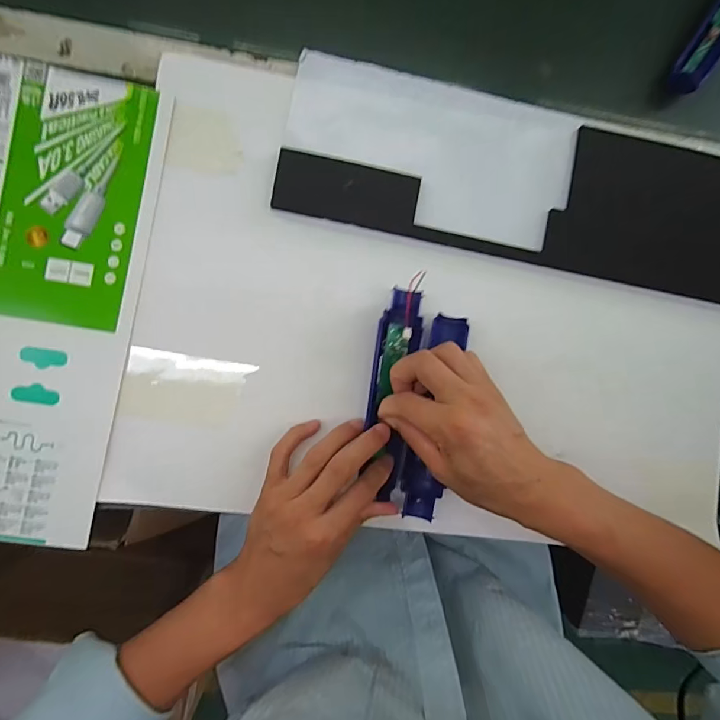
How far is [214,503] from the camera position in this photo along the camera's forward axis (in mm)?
352

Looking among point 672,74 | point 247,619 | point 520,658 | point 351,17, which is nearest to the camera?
point 520,658

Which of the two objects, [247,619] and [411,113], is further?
[411,113]

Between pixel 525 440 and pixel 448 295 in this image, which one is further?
pixel 448 295

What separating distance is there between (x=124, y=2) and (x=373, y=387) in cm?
43.2

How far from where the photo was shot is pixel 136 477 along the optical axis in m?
0.350

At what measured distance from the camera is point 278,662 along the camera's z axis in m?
0.385

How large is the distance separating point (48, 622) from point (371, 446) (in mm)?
552

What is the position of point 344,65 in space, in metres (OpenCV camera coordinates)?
(-0.012, -0.258, 0.376)

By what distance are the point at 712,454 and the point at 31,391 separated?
0.591 m

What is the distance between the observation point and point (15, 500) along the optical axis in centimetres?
34.3

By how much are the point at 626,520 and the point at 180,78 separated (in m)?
0.492

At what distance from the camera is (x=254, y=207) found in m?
0.365

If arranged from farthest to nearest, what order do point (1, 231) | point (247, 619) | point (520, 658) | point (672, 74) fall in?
point (672, 74)
point (1, 231)
point (247, 619)
point (520, 658)

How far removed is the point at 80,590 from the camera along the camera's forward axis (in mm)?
611

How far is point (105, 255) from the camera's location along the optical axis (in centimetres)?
35.9

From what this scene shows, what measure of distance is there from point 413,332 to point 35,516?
32.4 centimetres

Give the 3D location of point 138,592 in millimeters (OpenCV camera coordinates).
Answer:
(-317, 335, 648)

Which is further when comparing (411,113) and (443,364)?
(411,113)

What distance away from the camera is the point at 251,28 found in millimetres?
469

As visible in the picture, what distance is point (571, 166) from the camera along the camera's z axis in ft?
1.239

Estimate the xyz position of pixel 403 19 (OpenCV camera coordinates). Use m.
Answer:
(0.049, -0.365, 0.456)

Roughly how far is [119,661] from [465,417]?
0.297m
